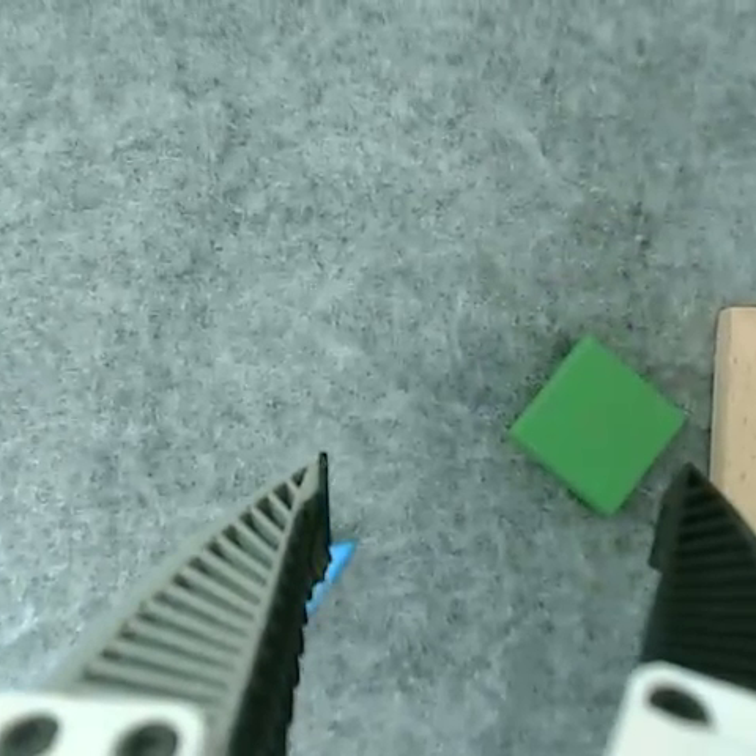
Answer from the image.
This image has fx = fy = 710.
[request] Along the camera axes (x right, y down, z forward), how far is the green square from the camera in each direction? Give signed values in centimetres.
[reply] [5.2, 1.2, 17.9]
